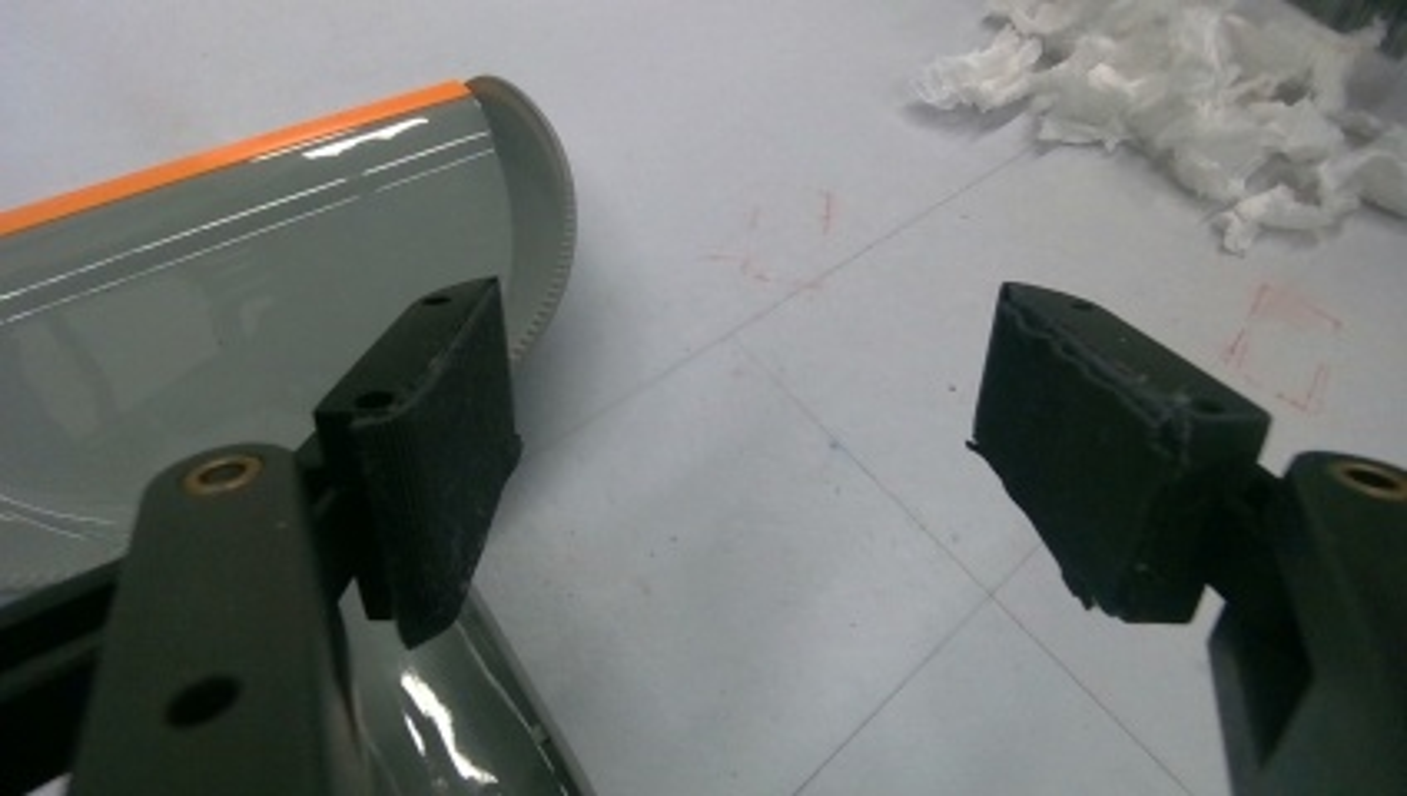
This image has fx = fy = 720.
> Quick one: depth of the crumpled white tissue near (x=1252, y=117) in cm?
27.5
